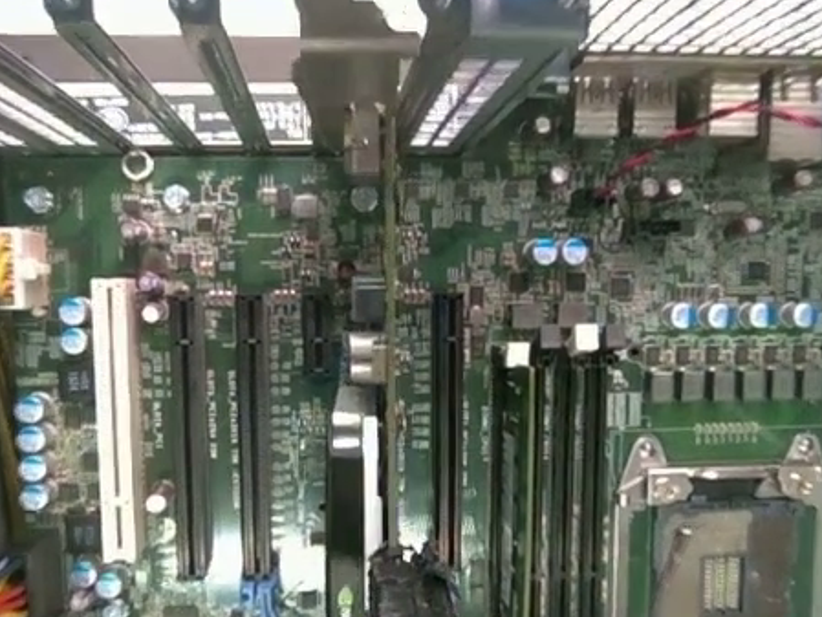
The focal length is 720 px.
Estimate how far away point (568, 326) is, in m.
0.225
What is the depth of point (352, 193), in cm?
22.6
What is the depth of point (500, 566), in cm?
23.7
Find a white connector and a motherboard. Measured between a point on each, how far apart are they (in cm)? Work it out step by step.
White connector: pixel (110, 295), depth ≈ 21.3 cm
Motherboard: pixel (612, 372), depth ≈ 23.4 cm
Gap in the image plane ≈ 15.7 cm
Depth gap = 23.4 - 21.3 = 2.1 cm
Straight-line distance = sqrt(gap in the image plane^2 + depth gap^2) = sqrt(15.7^2 + 2.1^2) = 15.8 cm
